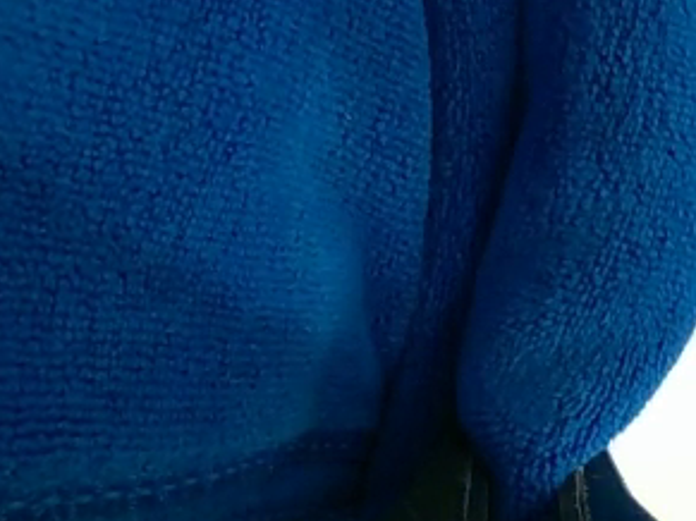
Tell me which of point (x=615, y=369) and point (x=63, y=168) is more distant from the lens.
Point (x=615, y=369).
How far is point (x=345, y=390) away from point (x=584, y=108) in inches?
1.8 in.
how far is point (x=63, y=168) from point (x=635, y=400) in real life
Measure in inches.
2.8 in.
how far away is point (x=345, y=390) from the camera in this shot
Measure in inches.
4.8 in.
What's the distance from my viewpoint to point (x=687, y=261) in inches?
4.5 in.
Is point (x=635, y=400) nearer than 2 in to the camera or not?
No.
